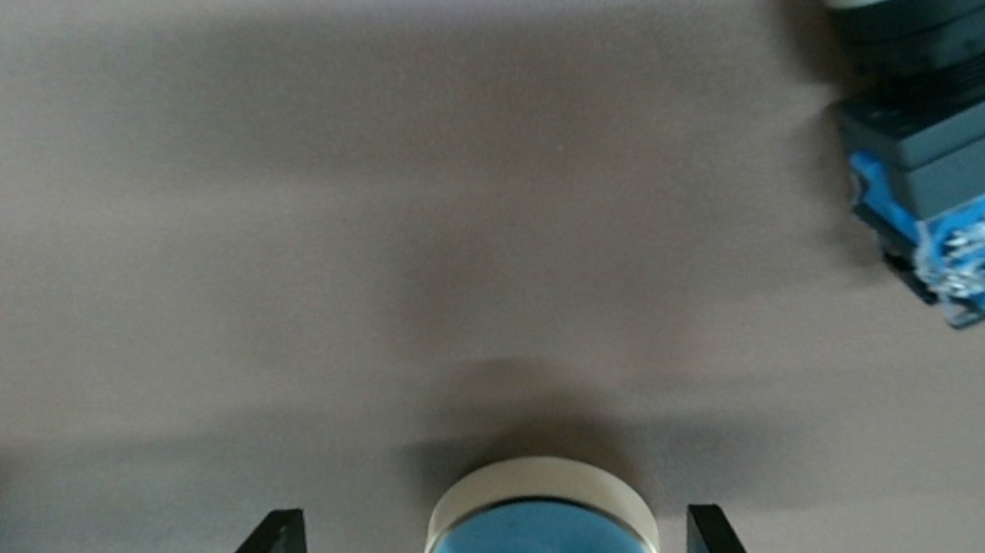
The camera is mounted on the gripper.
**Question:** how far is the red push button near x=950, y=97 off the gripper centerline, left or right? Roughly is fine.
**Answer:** right by 7 cm

